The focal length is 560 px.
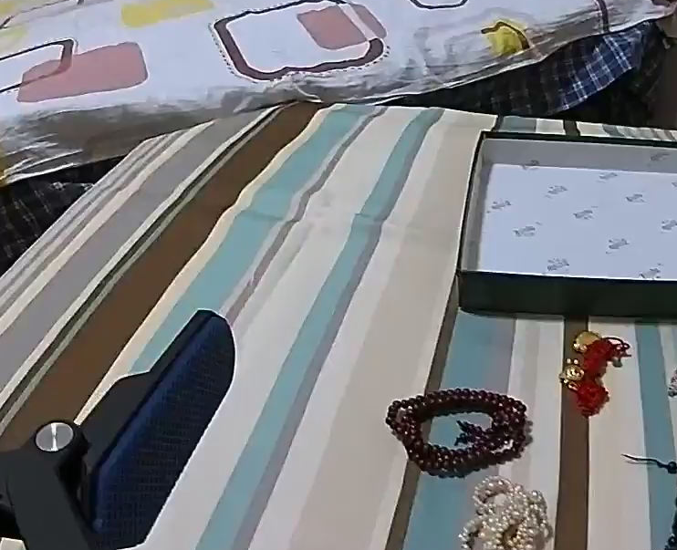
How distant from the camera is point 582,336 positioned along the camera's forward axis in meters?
0.34

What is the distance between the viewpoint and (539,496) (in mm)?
264

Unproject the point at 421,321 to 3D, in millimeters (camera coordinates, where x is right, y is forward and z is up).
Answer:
(55, 382, -32)

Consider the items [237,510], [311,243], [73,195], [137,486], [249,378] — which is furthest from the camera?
[73,195]

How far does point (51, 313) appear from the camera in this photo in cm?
42.3

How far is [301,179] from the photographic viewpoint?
1.763 ft

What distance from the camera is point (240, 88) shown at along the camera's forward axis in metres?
0.71

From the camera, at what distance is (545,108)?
3.096ft

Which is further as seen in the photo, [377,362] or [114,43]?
[114,43]

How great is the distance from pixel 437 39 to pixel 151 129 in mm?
469

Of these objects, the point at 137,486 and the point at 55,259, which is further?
the point at 55,259

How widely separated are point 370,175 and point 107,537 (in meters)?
0.48

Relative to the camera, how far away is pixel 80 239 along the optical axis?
500mm

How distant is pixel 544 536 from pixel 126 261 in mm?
382

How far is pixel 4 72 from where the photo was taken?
2.410ft

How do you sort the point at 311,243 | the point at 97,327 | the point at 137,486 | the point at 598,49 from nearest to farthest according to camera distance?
the point at 137,486 < the point at 97,327 < the point at 311,243 < the point at 598,49

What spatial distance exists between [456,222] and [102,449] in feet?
1.34

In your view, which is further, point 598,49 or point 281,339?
point 598,49

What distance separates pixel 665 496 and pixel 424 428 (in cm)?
14.1

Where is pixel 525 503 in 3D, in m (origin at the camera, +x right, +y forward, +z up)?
(0.085, 0.254, -0.118)

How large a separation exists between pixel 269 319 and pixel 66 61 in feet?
1.98

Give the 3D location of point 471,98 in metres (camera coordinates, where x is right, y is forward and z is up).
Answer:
(0.217, 0.881, 0.291)

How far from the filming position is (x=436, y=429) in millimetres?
315
